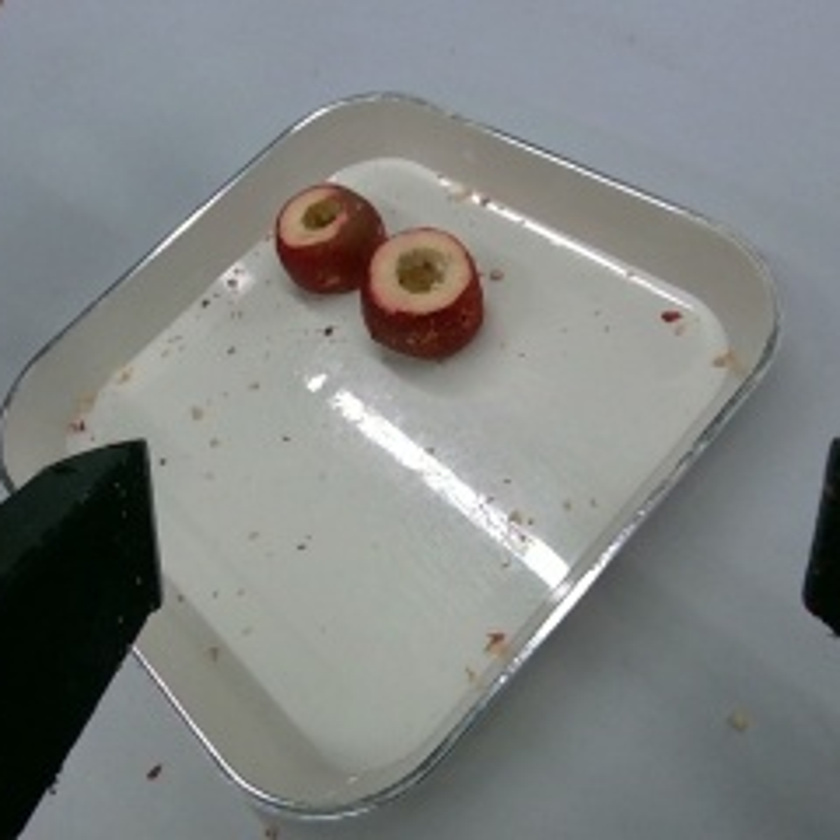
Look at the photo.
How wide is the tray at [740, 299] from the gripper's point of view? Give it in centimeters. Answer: around 15.1 cm
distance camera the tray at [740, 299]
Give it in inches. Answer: around 6.5 in
